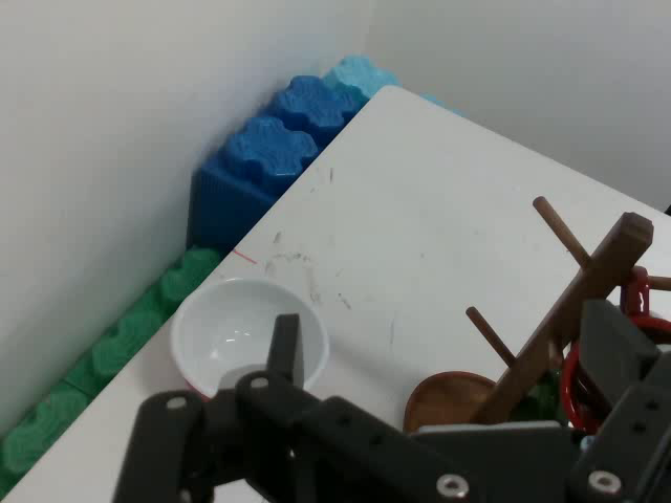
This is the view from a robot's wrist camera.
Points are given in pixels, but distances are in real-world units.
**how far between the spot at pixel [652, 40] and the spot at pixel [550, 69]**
173 mm

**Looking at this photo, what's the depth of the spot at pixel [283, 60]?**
1011 mm

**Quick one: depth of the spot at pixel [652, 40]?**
1097 mm

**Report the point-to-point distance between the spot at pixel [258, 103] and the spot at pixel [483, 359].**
541 mm

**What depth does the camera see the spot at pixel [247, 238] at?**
755 mm

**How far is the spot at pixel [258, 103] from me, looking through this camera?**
1002 mm

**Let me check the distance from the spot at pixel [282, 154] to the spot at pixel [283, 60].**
197 mm

